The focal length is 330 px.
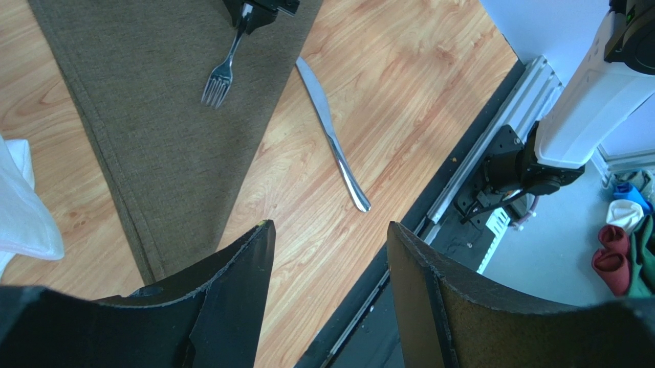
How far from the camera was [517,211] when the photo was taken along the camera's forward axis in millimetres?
571

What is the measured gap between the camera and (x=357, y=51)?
1.560ft

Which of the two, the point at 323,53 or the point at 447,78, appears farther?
the point at 447,78

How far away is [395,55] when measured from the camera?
50.4 centimetres

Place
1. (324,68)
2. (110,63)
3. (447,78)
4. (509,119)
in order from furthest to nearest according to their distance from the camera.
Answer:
(509,119) → (447,78) → (324,68) → (110,63)

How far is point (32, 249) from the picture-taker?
7.48 inches

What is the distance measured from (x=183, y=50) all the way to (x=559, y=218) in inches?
27.04

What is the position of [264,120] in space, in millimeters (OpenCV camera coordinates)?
(-78, -77, 386)

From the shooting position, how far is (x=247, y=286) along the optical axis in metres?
0.102

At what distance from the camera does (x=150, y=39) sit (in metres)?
0.355

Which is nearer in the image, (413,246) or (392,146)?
(413,246)

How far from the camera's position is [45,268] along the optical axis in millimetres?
297

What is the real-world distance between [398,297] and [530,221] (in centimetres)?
57.4

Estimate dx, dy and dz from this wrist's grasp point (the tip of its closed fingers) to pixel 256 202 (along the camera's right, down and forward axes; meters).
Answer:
(-0.087, -0.002, 0.239)

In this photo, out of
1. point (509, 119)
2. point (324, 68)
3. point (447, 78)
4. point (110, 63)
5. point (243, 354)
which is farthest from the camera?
point (509, 119)

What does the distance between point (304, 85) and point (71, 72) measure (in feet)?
0.806

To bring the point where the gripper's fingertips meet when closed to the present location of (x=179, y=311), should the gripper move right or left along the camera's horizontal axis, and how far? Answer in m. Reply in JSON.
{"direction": "left", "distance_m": 0.026}

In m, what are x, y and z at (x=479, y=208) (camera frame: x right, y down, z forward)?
(0.234, 0.033, 0.526)

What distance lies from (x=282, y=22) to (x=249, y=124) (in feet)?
0.495

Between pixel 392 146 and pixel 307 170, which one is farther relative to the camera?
pixel 392 146

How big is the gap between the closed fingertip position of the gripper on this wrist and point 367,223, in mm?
306

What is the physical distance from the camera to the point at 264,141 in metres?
0.401

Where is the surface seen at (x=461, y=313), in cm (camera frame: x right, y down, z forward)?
(2.5, 2.5, 6.5)

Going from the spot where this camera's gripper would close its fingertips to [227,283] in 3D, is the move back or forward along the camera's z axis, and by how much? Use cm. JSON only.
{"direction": "back", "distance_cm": 6.6}

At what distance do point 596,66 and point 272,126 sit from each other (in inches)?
13.00

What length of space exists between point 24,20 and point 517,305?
0.448 meters

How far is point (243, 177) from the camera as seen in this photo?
14.65 inches
